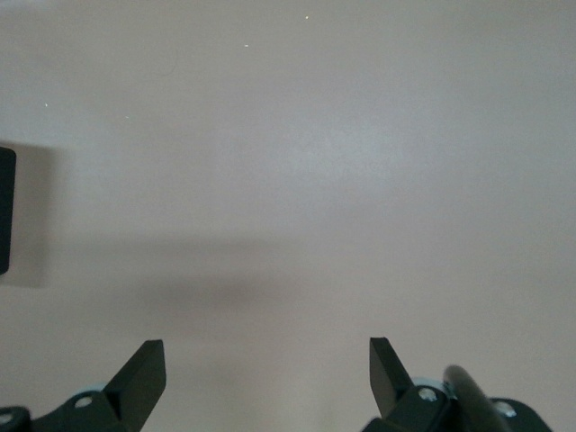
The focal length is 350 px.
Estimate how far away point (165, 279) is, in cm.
62.5
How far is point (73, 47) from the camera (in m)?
0.589
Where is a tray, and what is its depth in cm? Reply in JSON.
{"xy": [5, 211], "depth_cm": 58.9}
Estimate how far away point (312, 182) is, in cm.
61.2
